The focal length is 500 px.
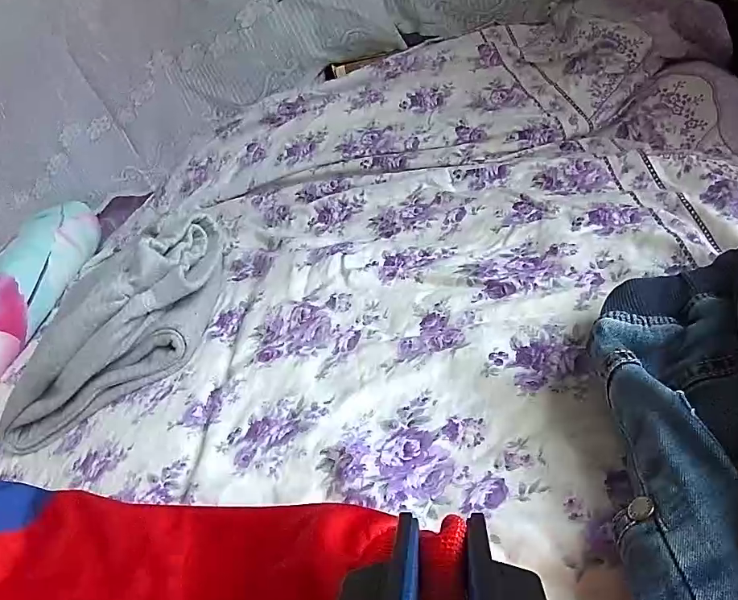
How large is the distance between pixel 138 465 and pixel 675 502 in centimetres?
30.6

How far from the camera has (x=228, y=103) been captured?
0.684m

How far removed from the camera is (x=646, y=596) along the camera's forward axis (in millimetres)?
107

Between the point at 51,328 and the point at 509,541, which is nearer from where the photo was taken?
the point at 509,541

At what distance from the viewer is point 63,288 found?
2.310 ft

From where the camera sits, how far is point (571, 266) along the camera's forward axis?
303 millimetres

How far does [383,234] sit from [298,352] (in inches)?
5.58

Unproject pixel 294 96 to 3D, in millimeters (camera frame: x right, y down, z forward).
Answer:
(-105, -275, 623)

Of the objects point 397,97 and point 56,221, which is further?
point 56,221

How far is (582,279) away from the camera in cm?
28.9

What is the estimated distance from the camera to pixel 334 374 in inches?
11.75

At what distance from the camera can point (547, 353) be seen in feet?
0.803

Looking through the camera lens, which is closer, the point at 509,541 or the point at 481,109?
the point at 509,541

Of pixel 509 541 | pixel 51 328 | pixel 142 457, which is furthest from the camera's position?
pixel 51 328

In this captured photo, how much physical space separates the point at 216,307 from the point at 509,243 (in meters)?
0.261

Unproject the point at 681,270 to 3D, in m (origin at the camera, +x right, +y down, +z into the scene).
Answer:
(0.188, -0.027, 0.261)

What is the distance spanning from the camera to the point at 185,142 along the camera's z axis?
73.3cm

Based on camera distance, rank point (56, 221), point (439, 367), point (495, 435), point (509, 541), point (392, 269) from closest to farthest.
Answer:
point (509, 541)
point (495, 435)
point (439, 367)
point (392, 269)
point (56, 221)

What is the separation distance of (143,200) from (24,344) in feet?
1.048

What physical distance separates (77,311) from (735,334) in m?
0.442

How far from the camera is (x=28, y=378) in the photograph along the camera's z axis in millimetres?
371

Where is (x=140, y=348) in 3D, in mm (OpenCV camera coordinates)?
(-190, 31, 379)

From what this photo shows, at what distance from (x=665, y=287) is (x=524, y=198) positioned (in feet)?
0.689
